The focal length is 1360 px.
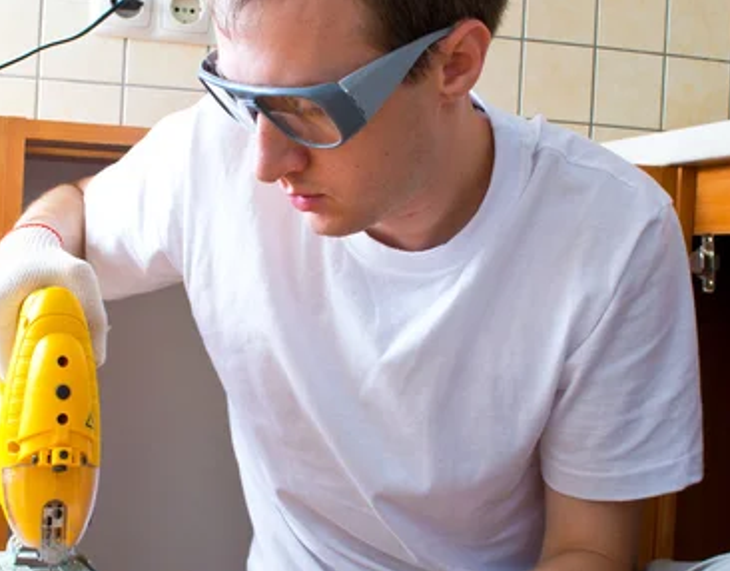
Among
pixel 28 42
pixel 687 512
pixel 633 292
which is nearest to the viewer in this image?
pixel 633 292

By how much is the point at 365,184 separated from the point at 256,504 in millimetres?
392

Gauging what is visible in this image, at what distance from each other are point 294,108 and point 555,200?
0.29m

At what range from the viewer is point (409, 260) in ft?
3.88

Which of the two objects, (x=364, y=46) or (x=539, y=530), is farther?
(x=539, y=530)

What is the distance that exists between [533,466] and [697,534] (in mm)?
698

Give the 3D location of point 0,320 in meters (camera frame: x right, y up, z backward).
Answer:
(-0.27, -0.03, -1.00)

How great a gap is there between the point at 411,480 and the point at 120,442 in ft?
2.88

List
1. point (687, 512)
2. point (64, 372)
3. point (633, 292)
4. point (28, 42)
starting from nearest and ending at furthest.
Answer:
1. point (64, 372)
2. point (633, 292)
3. point (687, 512)
4. point (28, 42)

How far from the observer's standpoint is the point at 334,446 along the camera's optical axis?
118cm

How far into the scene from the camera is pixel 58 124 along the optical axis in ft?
5.04

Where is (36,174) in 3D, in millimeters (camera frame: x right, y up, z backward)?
(-465, 157, -1941)

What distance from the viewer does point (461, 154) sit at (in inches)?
47.6

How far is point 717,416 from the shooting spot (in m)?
1.87

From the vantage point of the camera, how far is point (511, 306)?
1.17 m

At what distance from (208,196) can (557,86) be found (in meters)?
1.35

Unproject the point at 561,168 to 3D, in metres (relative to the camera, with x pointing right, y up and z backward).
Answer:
(0.18, 0.10, -1.21)

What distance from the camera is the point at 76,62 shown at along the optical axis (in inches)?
87.8

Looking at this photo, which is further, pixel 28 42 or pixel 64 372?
pixel 28 42

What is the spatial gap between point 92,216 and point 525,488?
1.59 feet

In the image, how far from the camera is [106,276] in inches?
51.9

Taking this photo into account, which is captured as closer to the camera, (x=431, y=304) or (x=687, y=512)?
(x=431, y=304)

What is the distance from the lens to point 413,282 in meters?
1.18
